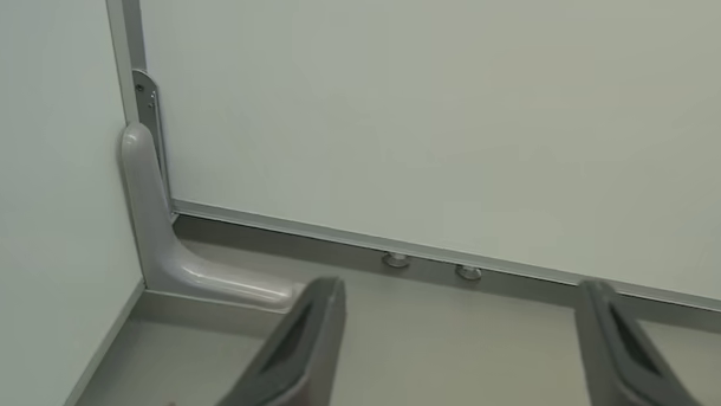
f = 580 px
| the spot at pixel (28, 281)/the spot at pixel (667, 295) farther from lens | the spot at pixel (667, 295) |
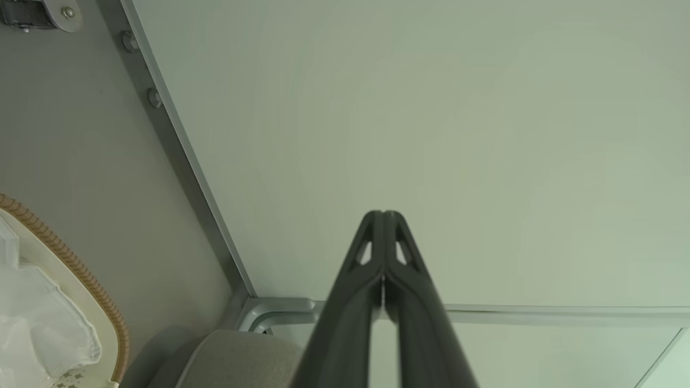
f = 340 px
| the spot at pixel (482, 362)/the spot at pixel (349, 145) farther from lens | the spot at pixel (482, 362) |
